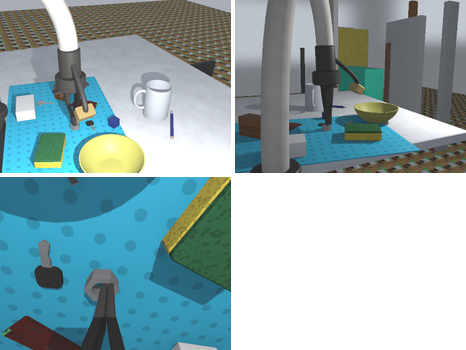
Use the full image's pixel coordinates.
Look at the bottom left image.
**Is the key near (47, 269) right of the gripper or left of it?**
left

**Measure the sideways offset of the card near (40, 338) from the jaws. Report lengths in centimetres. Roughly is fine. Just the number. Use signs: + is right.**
-9

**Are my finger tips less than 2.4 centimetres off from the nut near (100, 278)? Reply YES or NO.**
YES.

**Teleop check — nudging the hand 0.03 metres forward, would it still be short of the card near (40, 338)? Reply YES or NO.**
NO.

